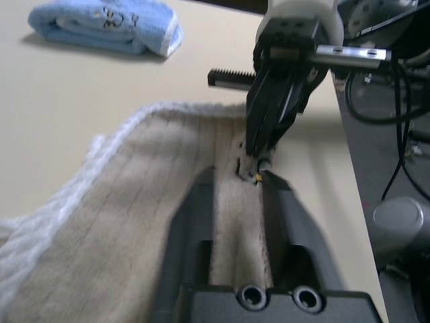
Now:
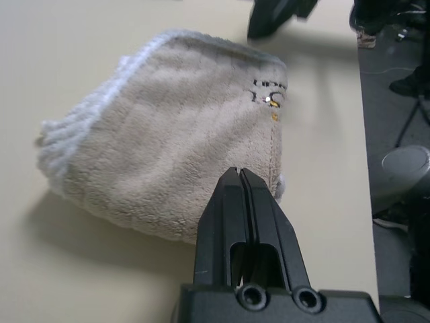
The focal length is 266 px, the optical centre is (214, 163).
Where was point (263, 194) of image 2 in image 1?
on the gripper
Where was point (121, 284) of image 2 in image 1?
out of view
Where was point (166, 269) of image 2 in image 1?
out of view
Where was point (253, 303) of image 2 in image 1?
on the gripper
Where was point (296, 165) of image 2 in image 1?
hidden
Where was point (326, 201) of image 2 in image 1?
hidden
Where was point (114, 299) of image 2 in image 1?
out of view
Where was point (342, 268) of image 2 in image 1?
out of view
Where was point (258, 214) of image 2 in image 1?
on the gripper
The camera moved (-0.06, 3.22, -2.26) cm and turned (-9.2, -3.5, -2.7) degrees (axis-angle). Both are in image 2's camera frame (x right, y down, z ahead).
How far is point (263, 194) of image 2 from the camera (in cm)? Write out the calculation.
Same point in image 1: it moves with the camera, so can't triangulate
Estimated depth ≈ 10.1 cm
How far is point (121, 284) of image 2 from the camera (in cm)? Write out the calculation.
Same point in image 1: out of view, so can't triangulate
Estimated depth ≈ 14.2 cm
